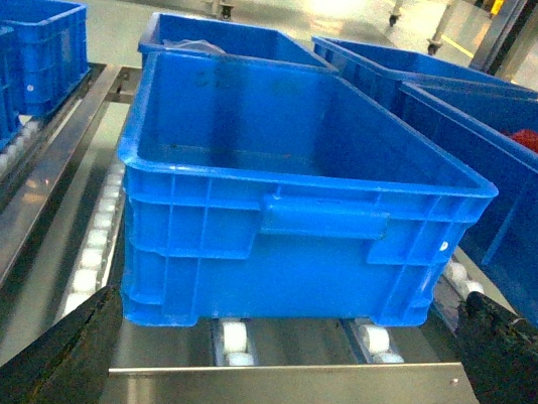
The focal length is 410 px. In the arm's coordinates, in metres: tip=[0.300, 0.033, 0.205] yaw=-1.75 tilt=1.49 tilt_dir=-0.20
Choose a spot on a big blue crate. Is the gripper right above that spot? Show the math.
Big blue crate: at (286, 198)
Going straight down, the gripper lands: below the image
Gap right in the image ≈ 0.044 m
Gap up in the image ≈ 0.193 m
Image right, in the arm's axes = (cos(yaw), sin(yaw)) = (cos(-1.75), sin(-1.75)) = (-0.178, -0.984)
Image up, in the arm's axes = (-sin(yaw), cos(yaw)) = (0.984, -0.178)
Move = gap right × image right + gap up × image up = 0.044 × (-0.178, -0.984) + 0.193 × (0.984, -0.178) = (0.182, -0.078) m
Target = tip + move = (0.300, 0.033) + (0.182, -0.078) = (0.482, -0.045) m
Length of the move = √(0.182² + (-0.078)²) = 0.198 m
Lined up (within 0.02 m)? 0.198 ≥ 0.02, so no
